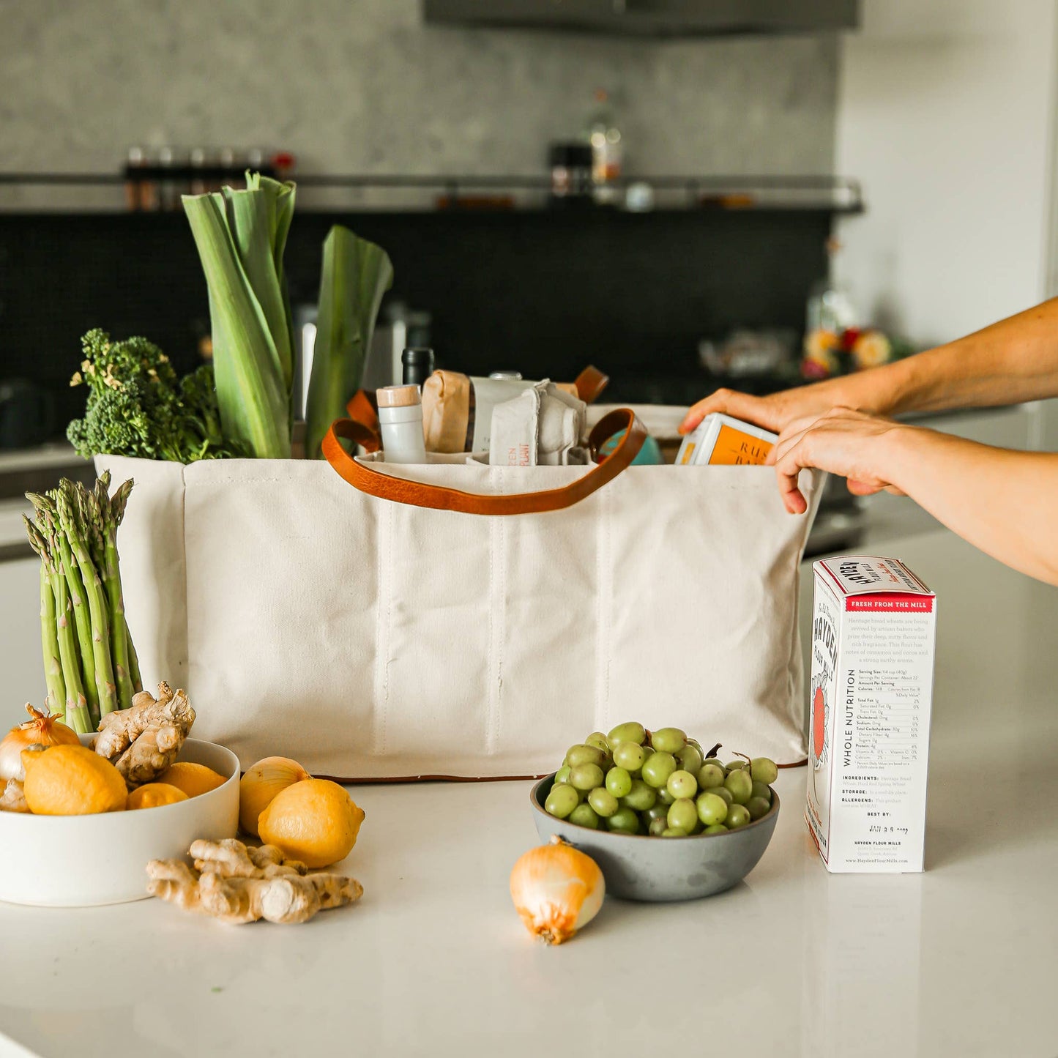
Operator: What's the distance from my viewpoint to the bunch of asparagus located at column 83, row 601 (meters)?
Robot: approx. 1.200 m
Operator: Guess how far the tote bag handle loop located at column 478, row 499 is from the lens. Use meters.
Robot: approx. 1.211 m
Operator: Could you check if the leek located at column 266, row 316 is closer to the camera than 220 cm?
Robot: yes
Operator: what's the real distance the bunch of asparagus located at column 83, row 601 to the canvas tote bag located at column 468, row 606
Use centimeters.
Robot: approx. 24.9 cm
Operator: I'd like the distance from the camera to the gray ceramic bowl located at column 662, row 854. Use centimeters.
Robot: approx. 110.1 cm
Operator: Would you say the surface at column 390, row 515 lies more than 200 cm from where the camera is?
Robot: no
